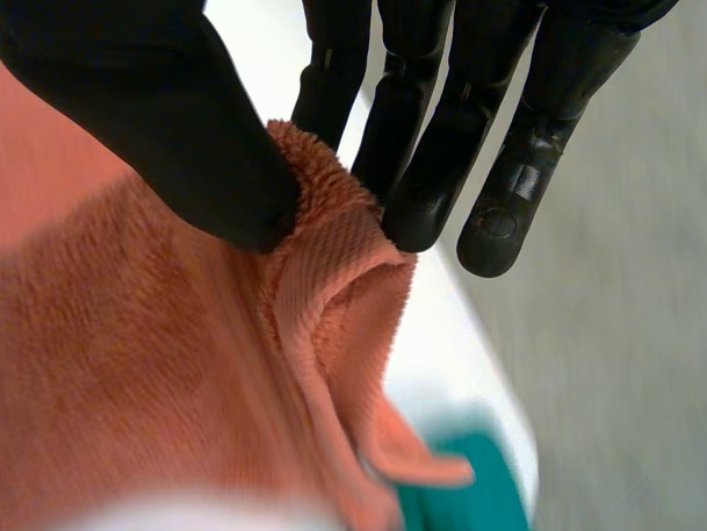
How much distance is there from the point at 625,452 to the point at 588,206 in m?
0.314

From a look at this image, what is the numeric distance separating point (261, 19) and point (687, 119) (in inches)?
18.19

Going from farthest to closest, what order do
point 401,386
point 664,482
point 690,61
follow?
point 664,482 > point 690,61 > point 401,386

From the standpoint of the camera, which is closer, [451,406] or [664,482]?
[451,406]

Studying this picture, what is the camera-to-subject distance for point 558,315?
58.4 cm

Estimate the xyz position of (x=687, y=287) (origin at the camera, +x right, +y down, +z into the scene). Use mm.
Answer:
(375, 25, 514)

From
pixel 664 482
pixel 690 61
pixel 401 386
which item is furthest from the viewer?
pixel 664 482

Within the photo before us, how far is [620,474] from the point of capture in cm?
58.4

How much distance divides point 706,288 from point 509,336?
224mm

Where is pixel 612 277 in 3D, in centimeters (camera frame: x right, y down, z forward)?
(30.9, 1.4, 54.8)

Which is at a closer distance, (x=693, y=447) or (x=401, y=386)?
(x=401, y=386)

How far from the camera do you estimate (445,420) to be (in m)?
0.424

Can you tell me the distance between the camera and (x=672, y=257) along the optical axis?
1.691 ft

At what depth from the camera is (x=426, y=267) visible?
54.4cm

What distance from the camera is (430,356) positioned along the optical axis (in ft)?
1.489

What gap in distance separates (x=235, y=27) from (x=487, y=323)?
1.539 feet

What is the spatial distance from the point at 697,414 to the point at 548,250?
25.0 centimetres

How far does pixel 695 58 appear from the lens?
0.474 m

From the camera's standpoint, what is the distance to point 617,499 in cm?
59.1

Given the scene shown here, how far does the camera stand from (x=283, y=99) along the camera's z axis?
437 mm

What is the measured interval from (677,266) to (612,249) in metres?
0.067

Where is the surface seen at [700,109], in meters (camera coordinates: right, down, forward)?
(0.364, -0.163, 0.480)

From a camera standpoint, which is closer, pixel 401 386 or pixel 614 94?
pixel 401 386
